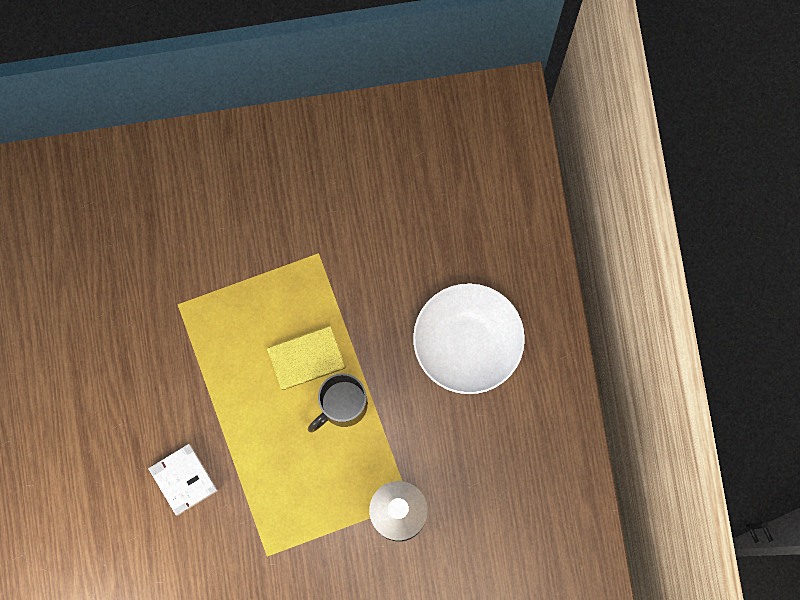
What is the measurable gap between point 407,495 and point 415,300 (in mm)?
428

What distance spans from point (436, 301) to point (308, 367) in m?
0.236

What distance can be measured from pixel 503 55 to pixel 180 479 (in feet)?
2.867

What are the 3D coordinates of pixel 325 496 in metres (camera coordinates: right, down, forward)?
(-0.122, 0.321, 3.009)

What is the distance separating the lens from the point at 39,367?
119.72 inches

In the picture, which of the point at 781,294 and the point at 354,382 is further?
the point at 781,294

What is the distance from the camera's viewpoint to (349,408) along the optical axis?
9.927ft

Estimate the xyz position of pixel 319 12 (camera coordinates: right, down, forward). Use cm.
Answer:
(-16.7, -59.7, 382.3)

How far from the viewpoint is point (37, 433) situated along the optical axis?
3.025m

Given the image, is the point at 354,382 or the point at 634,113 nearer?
the point at 634,113

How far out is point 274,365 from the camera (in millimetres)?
3016

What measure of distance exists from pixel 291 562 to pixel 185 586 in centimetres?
17.6

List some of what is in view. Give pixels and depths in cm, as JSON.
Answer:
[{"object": "bottle", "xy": [398, 511], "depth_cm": 269.6}, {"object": "mug", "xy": [340, 402], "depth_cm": 302.7}]

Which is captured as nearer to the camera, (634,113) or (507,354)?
(634,113)

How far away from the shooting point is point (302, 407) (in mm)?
3030

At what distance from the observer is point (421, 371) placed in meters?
3.039

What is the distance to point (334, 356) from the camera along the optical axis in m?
3.018

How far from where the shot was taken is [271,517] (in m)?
3.004
